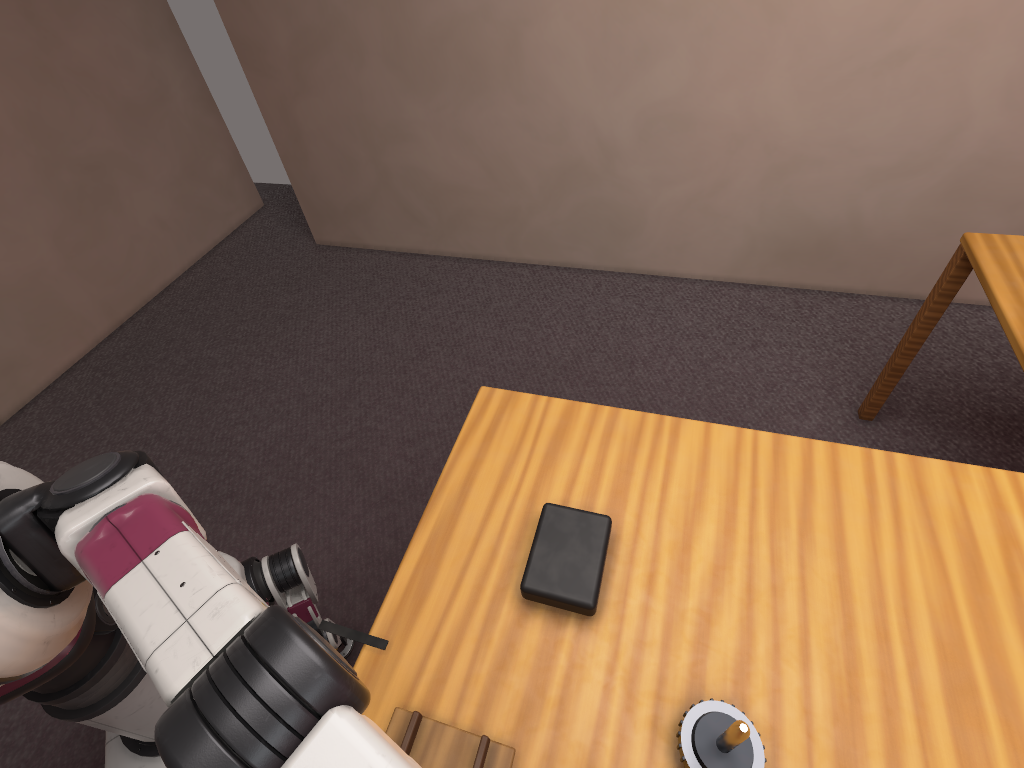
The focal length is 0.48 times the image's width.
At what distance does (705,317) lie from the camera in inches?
91.85

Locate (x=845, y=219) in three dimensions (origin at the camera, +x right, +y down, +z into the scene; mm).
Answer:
(1382, -682, 2129)

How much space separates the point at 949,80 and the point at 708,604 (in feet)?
6.589

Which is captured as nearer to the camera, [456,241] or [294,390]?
[294,390]

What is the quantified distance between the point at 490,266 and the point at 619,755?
2.394 m

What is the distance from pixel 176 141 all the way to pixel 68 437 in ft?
5.639

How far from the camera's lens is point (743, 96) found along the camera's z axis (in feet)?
6.297

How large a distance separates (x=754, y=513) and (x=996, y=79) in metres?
1.867

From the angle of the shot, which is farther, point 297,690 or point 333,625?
point 333,625

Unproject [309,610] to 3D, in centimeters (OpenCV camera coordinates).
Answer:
(-47.3, 52.9, 119.9)

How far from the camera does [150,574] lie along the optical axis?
40.1 cm

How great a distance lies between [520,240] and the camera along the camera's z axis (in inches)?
104.94

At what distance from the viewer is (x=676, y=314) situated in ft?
7.761

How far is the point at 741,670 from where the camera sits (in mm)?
726

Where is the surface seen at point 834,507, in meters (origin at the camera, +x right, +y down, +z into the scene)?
(0.551, 0.211, 0.878)

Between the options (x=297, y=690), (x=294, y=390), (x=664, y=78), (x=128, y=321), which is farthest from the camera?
(x=128, y=321)

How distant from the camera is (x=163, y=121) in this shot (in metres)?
2.780

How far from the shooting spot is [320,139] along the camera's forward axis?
2576 millimetres

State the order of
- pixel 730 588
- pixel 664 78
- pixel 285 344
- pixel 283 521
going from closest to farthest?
pixel 730 588 → pixel 283 521 → pixel 664 78 → pixel 285 344

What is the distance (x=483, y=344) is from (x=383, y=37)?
1.342 m

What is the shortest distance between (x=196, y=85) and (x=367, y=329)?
1857 mm

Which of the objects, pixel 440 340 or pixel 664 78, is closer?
pixel 664 78

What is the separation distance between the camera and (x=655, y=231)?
7.913 feet
